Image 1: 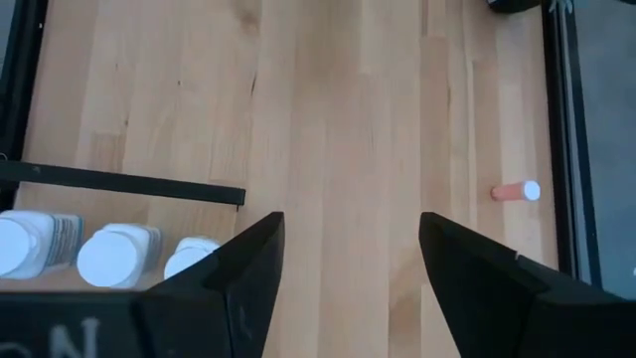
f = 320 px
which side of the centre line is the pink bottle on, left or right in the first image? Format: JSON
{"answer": "right"}

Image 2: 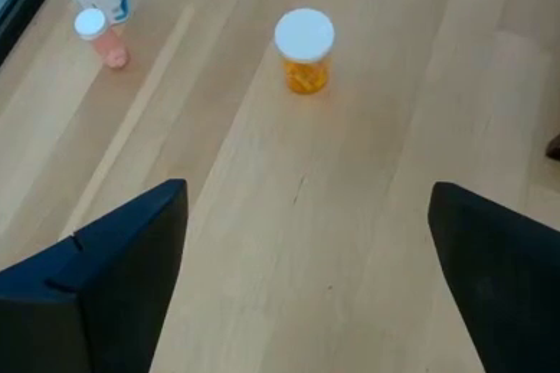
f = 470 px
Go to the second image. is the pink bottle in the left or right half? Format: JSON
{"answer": "left"}

